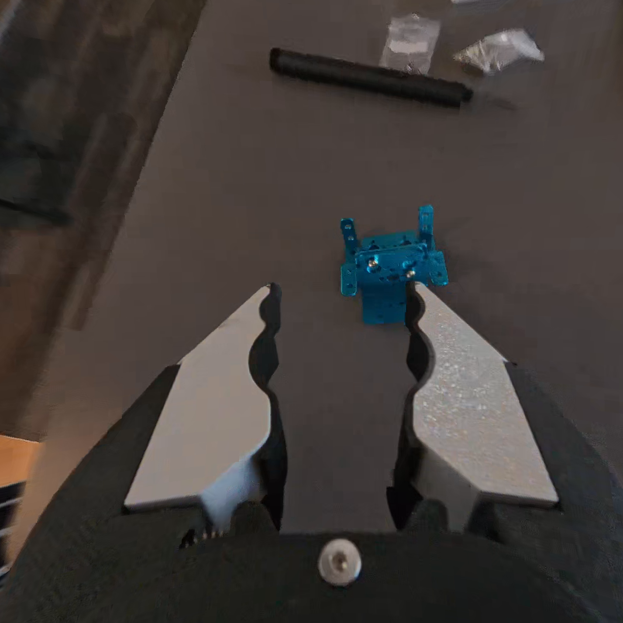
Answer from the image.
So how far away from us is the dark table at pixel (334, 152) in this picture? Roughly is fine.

Its depth is about 27 centimeters.

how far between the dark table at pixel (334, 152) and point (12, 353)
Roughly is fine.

Somewhere around 176 centimeters.

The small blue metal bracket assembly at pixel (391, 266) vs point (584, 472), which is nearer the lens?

Point (584, 472) is nearer the lens.

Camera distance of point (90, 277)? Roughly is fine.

Estimated at 158 centimeters.

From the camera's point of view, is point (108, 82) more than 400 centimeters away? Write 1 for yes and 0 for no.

0

